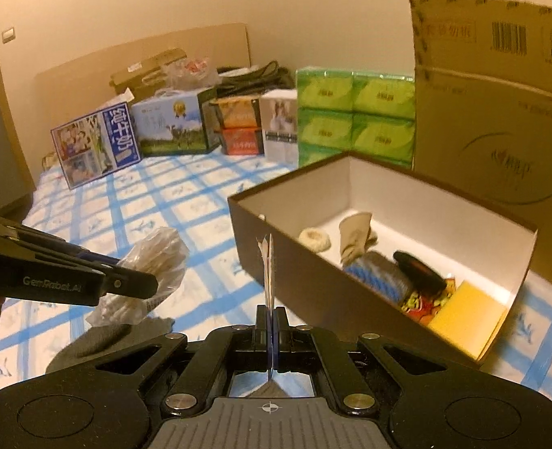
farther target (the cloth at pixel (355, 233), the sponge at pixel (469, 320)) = The cloth
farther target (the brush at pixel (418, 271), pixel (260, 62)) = Pixel (260, 62)
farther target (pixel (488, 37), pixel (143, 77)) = Pixel (143, 77)
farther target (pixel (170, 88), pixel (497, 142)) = Pixel (170, 88)
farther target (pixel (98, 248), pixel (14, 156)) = Pixel (14, 156)
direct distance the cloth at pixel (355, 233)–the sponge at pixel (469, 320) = 22.0 cm
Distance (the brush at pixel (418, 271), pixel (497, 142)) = 23.7 cm
